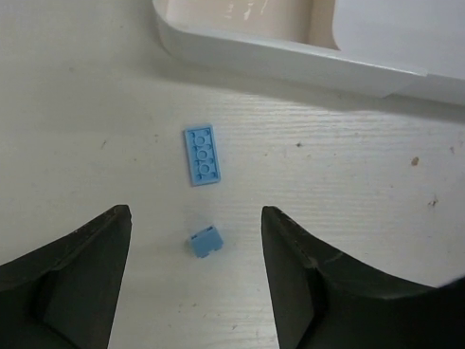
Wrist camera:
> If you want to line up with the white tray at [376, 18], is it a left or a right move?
right
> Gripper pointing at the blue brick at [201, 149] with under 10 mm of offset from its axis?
no
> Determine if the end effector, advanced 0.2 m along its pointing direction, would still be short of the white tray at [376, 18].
no
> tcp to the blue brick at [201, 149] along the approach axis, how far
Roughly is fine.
0.06 m
